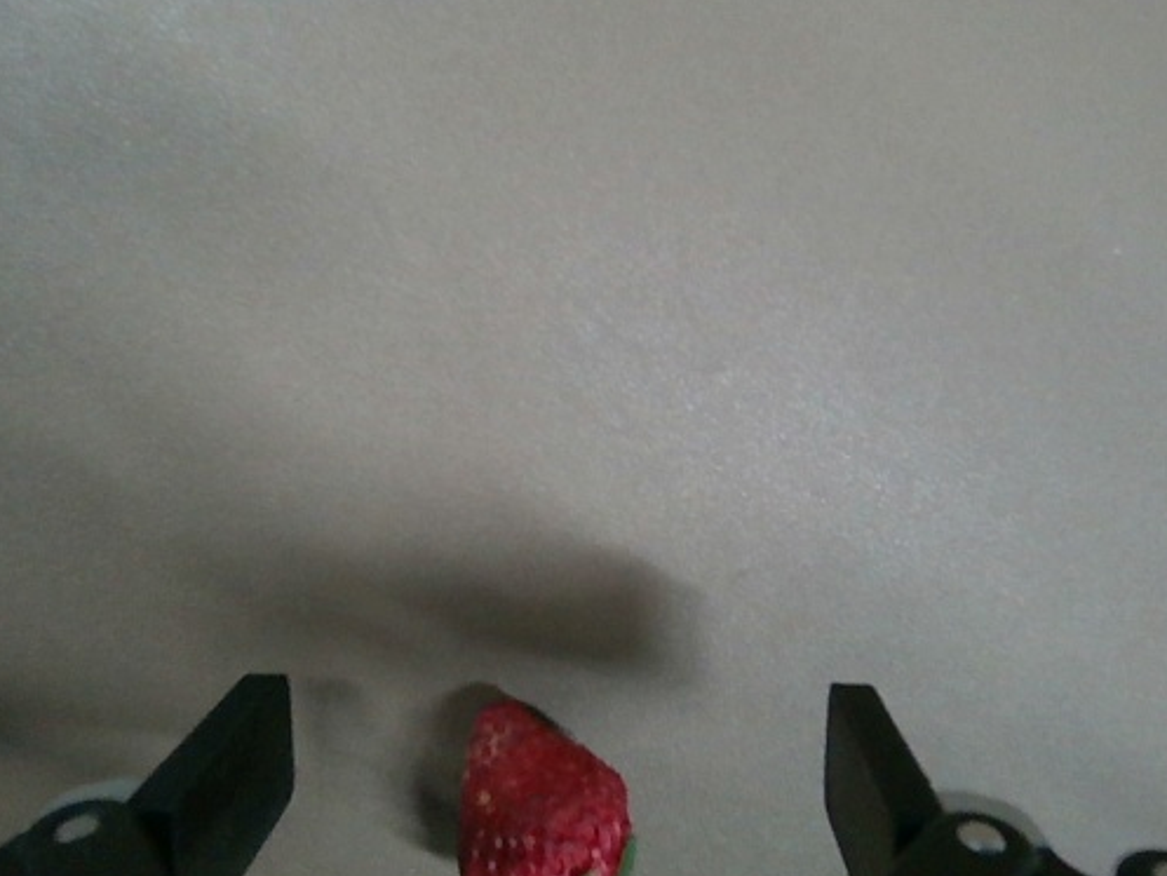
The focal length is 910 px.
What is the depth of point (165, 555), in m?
0.149
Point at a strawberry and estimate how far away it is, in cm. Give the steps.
Pixel: (545, 820)
Endpoints: (461, 817), (628, 817)
Size in pixels = 628 - 461 = 167 px
True size ≈ 2.8 cm
Depth = focal length · true size / size in pixels = 910 · 2.8 / 167 = 15.3 cm
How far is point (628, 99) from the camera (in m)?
0.161
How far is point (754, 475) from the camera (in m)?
0.175
